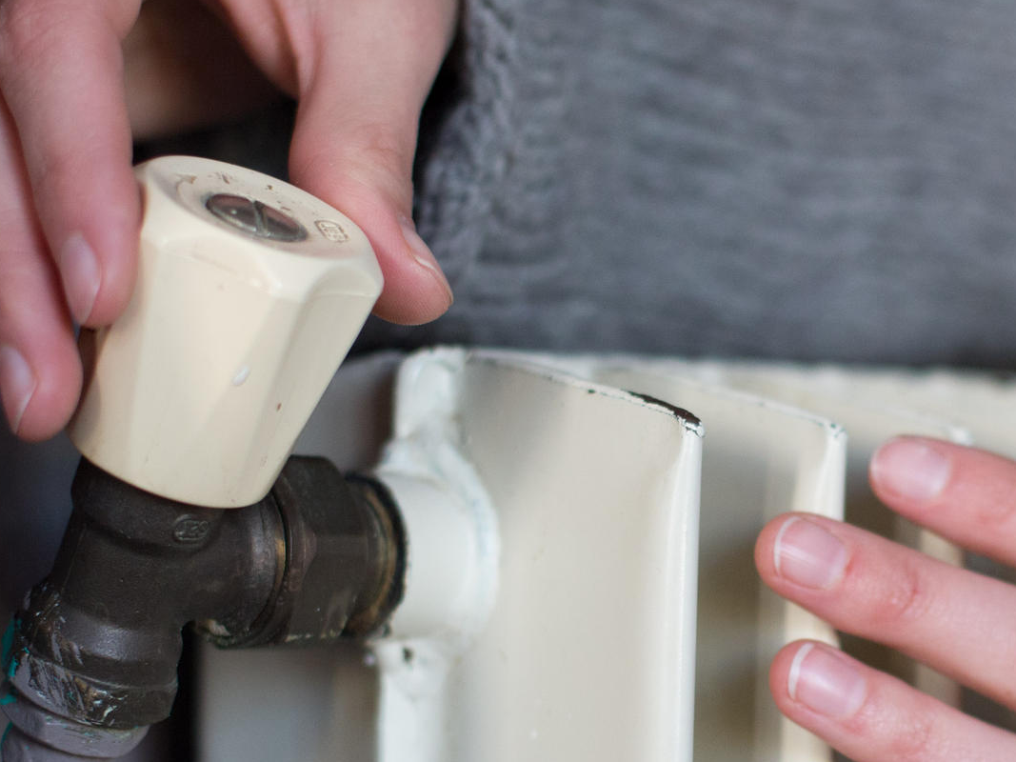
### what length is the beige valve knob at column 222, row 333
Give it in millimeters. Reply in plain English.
The span of the beige valve knob at column 222, row 333 along its longest direction is 60 mm.

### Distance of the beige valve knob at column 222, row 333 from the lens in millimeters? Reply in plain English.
From the lens, the beige valve knob at column 222, row 333 is about 369 mm away.

